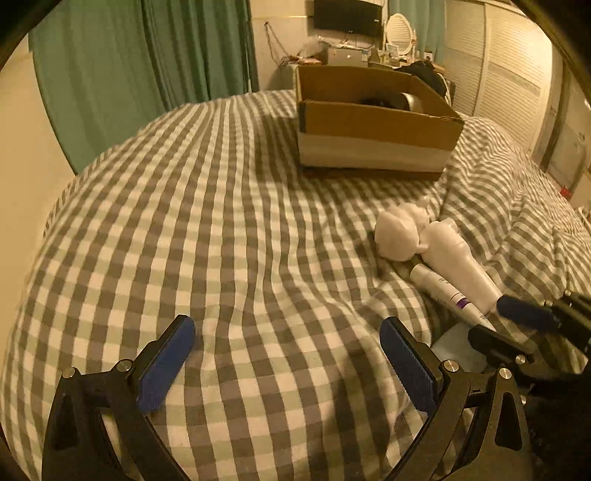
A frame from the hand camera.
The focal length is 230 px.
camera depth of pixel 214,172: 21.3 cm
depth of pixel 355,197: 25.7 cm
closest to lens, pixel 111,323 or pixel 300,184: pixel 111,323
